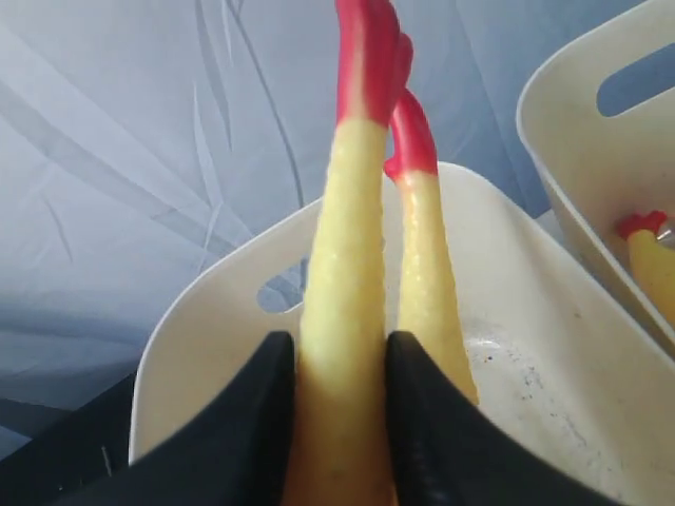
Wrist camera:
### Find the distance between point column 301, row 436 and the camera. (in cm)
Approx. 10.0 cm

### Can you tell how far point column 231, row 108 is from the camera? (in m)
Approx. 0.381 m

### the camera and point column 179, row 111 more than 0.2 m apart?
Yes

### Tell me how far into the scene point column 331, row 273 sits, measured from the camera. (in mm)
Approx. 112 mm

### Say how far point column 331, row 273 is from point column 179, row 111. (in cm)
Approx. 29.7 cm

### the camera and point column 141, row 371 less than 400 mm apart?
Yes

